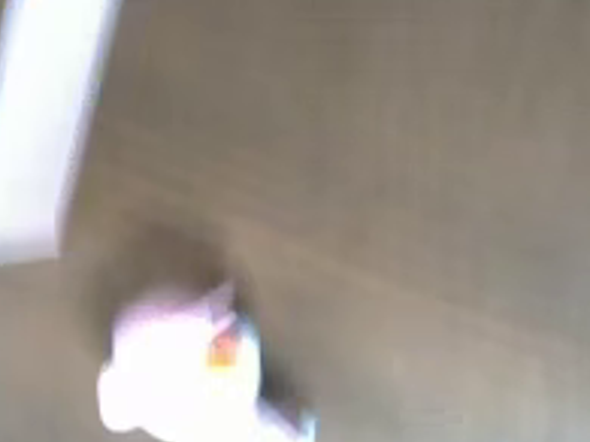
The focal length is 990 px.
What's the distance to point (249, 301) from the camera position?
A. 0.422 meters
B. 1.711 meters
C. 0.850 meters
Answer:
A
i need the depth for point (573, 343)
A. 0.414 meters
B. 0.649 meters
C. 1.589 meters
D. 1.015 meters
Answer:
A
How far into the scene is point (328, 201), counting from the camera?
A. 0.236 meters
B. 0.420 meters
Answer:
B
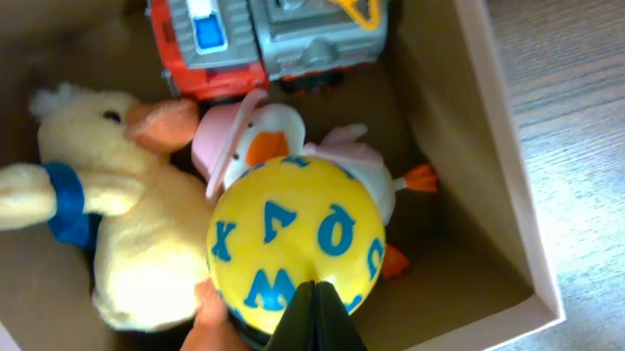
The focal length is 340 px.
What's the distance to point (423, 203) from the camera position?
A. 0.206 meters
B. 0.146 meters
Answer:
A
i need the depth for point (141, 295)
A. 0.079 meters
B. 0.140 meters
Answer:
B
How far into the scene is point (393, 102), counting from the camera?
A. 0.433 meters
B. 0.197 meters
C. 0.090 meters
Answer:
B
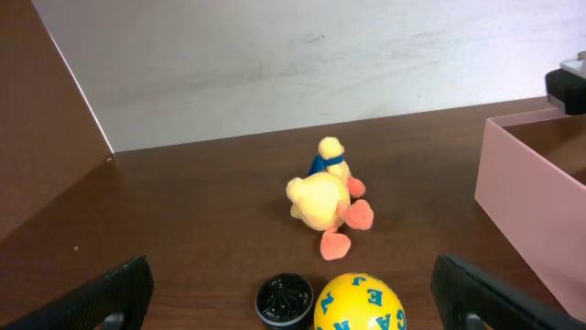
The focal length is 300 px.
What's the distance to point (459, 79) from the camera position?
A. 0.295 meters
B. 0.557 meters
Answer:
B
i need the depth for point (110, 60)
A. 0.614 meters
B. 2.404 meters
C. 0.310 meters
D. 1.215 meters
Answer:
A
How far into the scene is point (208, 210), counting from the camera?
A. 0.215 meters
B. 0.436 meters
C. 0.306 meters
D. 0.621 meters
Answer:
B
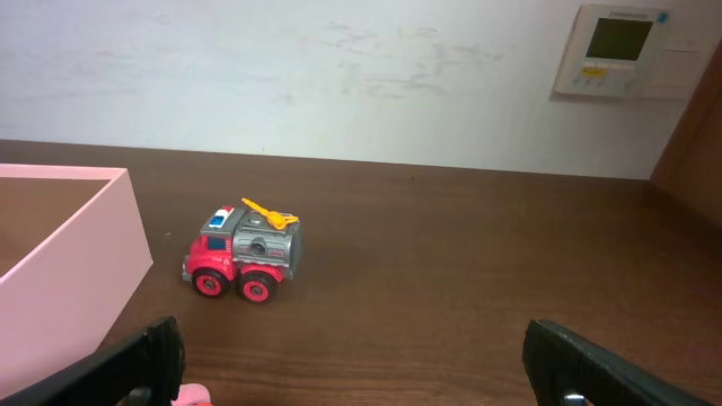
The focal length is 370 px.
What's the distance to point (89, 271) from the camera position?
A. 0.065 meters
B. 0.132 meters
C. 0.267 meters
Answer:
C
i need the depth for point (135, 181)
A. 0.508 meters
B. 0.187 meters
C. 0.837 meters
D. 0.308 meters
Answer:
A
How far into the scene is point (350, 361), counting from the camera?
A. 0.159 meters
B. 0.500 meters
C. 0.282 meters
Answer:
C
